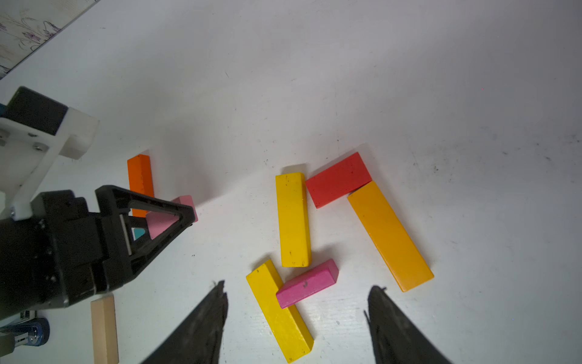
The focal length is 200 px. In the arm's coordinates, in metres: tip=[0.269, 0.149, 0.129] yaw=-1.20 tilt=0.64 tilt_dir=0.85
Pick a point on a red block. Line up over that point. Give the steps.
Red block: at (339, 179)
Where the gripper would land: (335, 245)
Gap right in the picture ≈ 0.007 m
Gap up in the picture ≈ 0.062 m
Picture right, in the arm's axes = (cos(yaw), sin(yaw)) = (cos(-1.20), sin(-1.20)) = (0.362, -0.932)
Picture up, in the arm's axes = (-sin(yaw), cos(yaw)) = (0.932, 0.362)
Move = gap right * picture right + gap up * picture up = 0.007 * (0.362, -0.932) + 0.062 * (0.932, 0.362) = (0.060, 0.016) m
Goal = tip + move = (0.269, 0.149) + (0.060, 0.016) = (0.329, 0.165) m
Length of the move = sqrt(0.060^2 + 0.016^2) = 0.062 m
Lined up already (within 0.02 m)? 0.062 >= 0.02, so no
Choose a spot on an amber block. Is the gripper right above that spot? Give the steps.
Amber block: at (391, 236)
Where the gripper would land: (335, 245)
Gap right in the picture ≈ 0.052 m
Gap up in the picture ≈ 0.013 m
Picture right, in the arm's axes = (cos(yaw), sin(yaw)) = (cos(-1.20), sin(-1.20)) = (0.362, -0.932)
Picture up, in the arm's axes = (-sin(yaw), cos(yaw)) = (0.932, 0.362)
Move = gap right * picture right + gap up * picture up = 0.052 * (0.362, -0.932) + 0.013 * (0.932, 0.362) = (0.031, -0.044) m
Goal = tip + move = (0.269, 0.149) + (0.031, -0.044) = (0.300, 0.105) m
Length of the move = sqrt(0.031^2 + (-0.044)^2) = 0.054 m
Lined up (within 0.02 m)? 0.054 >= 0.02, so no
